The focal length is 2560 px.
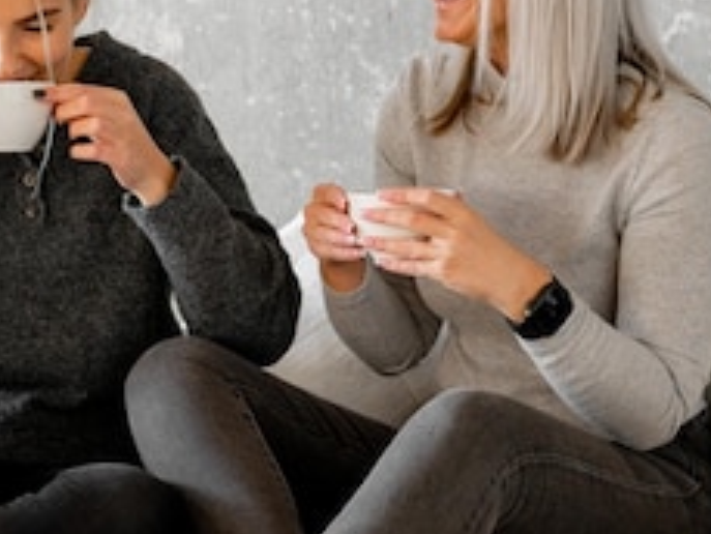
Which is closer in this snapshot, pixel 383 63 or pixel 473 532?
pixel 473 532

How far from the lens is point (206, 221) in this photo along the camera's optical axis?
2.29 m

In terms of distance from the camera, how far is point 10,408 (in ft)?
7.82

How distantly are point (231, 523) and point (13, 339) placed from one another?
0.35m

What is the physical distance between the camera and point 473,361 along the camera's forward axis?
241cm

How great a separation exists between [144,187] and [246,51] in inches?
35.9

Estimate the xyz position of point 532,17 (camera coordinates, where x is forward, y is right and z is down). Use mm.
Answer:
(2356, 161, -229)

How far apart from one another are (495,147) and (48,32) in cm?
44

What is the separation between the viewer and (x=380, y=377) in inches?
102

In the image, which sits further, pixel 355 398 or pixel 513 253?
pixel 355 398

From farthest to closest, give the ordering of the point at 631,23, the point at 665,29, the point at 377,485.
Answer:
the point at 665,29
the point at 631,23
the point at 377,485

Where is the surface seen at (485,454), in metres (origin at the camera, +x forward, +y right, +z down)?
(2.06, 0.10, 0.15)

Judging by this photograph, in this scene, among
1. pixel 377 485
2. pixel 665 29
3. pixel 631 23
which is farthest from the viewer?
pixel 665 29

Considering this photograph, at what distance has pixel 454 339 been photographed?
244 centimetres

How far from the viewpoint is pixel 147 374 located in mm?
2263

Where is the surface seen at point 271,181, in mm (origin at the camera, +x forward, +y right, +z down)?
(3162, -104, -106)

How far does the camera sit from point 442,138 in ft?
8.12

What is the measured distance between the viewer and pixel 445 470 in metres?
2.03

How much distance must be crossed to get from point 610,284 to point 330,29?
83 cm

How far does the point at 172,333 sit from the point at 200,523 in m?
0.34

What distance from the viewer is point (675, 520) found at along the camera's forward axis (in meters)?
2.26

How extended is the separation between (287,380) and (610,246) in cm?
40

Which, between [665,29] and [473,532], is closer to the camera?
[473,532]
